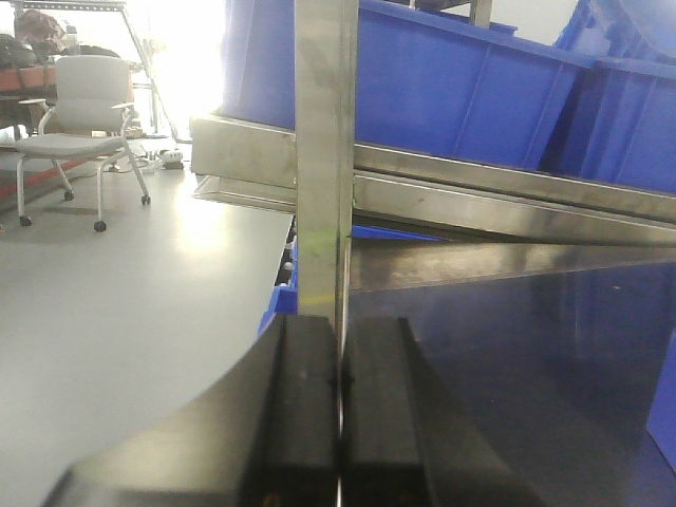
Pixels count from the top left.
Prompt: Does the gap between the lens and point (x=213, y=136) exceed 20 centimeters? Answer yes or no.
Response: Yes.

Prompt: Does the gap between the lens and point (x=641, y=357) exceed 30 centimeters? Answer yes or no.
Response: Yes.

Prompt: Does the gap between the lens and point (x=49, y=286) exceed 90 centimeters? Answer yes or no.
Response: Yes.

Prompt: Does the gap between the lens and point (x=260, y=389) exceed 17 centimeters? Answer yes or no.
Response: No.

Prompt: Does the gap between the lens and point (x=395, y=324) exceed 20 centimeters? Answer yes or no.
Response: No.

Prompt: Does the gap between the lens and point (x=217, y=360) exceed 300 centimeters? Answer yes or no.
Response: No.

